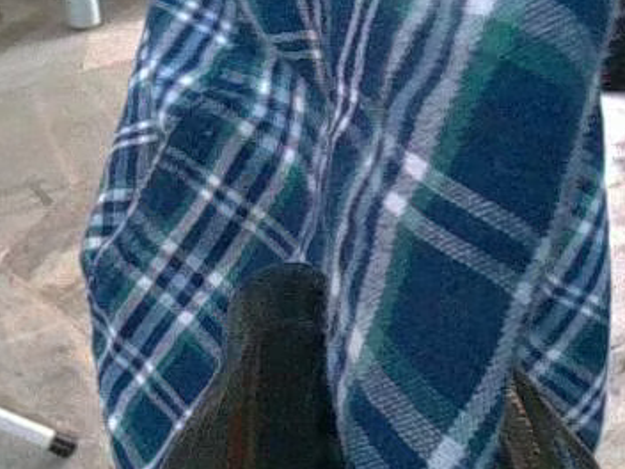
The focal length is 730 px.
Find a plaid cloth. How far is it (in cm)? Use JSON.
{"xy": [363, 91], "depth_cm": 7.2}
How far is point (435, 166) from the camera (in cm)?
6.0
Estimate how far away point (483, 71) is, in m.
0.060
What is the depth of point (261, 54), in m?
0.131
